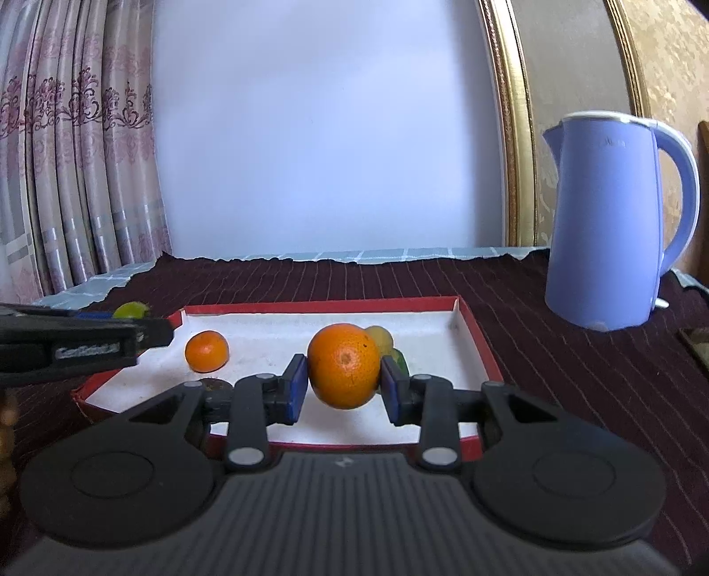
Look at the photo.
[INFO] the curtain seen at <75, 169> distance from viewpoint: 30.5 in
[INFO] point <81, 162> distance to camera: 31.7 in
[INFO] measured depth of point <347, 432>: 8.1 in
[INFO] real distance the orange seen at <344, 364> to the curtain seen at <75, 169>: 45.7 in
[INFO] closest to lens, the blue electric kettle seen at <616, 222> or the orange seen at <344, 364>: The orange
